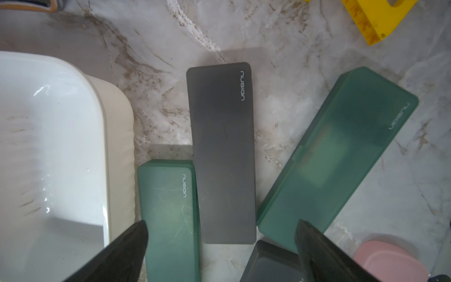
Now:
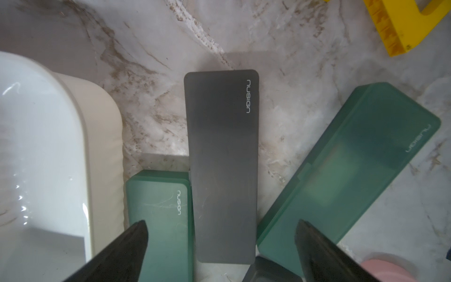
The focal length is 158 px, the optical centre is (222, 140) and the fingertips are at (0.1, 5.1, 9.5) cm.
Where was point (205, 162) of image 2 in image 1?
[207, 148]
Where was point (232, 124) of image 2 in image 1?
[229, 111]
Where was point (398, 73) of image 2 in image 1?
[379, 60]
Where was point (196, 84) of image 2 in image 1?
[197, 77]
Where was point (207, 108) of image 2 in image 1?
[207, 98]
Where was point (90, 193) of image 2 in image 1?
[108, 182]
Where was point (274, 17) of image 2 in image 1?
[263, 18]
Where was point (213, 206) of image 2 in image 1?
[215, 188]
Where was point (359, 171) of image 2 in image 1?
[349, 151]
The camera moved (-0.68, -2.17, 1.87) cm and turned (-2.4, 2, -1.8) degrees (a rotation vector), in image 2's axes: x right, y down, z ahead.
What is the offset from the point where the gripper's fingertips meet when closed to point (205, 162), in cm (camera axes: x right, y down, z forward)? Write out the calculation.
In image 1: (207, 148)
Lens distortion: small
Without the rotation = (207, 148) rotated by (2.4, -2, 1.8) degrees = (201, 141)
Shift in y = 141 − 162 = -21 px
Pixels from centre = 141 − 140 = 1 px
Depth = (focal length × move down − pixels from centre × move ahead) / shift = (158 × (-2.17) − 1 × 1.87) / (-21) = (-342.86 − 1.87) / (-21) = -344.73 / (-21) = 16.4 cm
Right of the camera = (x − centre x) × depth / focal length = (205 − 222) × 16.4 / 158 = -1.8 cm
Down from the camera = (y − centre y) × depth / focal length = (162 − 140) × 16.4 / 158 = 2.3 cm
Offset = (right, down, depth) − fingertips = (-1.8, 2.3, 16.4) − (0.1, 5.1, 9.5) = (-1.9, -2.8, 6.9) cm
Between the fingers? no
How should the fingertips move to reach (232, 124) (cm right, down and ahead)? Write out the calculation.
In image 1: (229, 111)
Lens distortion: small, but non-square pixels can throw off triangulation
Depth by eye ≈ 15.1 cm
Right of the camera = (x − centre x) × depth / focal length = (232 − 222) × 15.1 / 158 = 1.0 cm
Down from the camera = (y − centre y) × depth / focal length = (124 − 140) × 15.1 / 158 = -1.5 cm
Offset = (right, down, depth) − fingertips = (1.0, -1.5, 15.1) − (0.1, 5.1, 9.5) = (0.9, -6.6, 5.6) cm
Between the fingers? no
